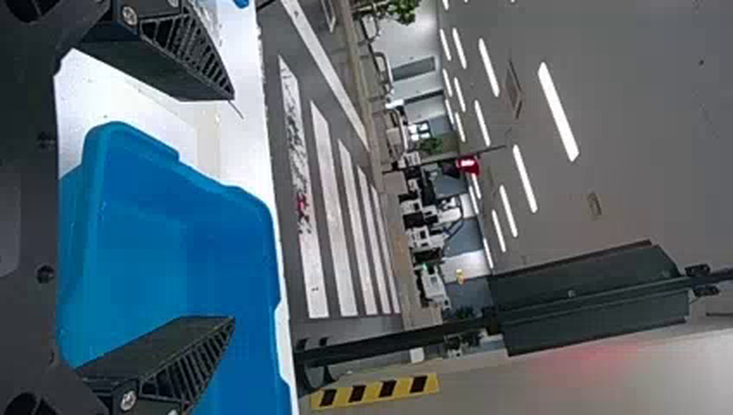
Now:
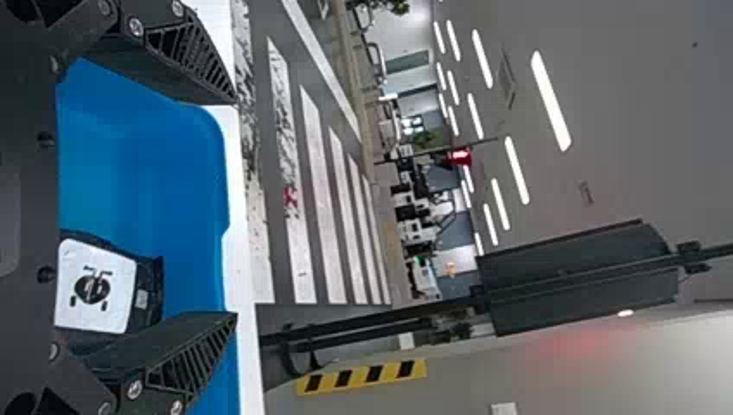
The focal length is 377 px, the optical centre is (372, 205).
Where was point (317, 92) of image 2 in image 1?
[326, 105]
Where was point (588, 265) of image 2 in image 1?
[598, 287]
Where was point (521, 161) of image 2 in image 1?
[529, 169]
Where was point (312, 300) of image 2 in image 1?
[324, 313]
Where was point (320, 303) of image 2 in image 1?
[333, 316]
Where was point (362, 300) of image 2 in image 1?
[372, 310]
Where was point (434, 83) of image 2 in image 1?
[441, 89]
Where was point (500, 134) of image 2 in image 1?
[507, 141]
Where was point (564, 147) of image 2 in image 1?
[572, 157]
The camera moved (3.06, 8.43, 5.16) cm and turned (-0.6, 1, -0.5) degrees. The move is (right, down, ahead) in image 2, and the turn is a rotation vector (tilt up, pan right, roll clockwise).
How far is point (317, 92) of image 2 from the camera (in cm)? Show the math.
Match in image 1: (326, 105)
Lens distortion: small
Corrected for the turn = (326, 105) rotated by (0.6, -1, 0.5) degrees = (320, 100)
Parallax in y = 100 − 92 = 8 px, too small to triangulate
Estimated depth ≈ 460.3 cm
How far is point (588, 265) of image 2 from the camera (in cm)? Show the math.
Match in image 1: (598, 287)
Lens distortion: small
Corrected for the turn = (598, 287) rotated by (0.6, -1, 0.5) degrees = (588, 284)
Parallax in y = 284 − 265 = 19 px
Pixels from centre = 284 − 205 = 79 px
Depth = (focal length × move down − pixels from centre × move ahead) ÷ parallax = (377 × 8.43 − 79 × 5.16) ÷ 19 = (3178.11 − 407.64) ÷ 19 = 2770.47 ÷ 19 = 145.8 cm
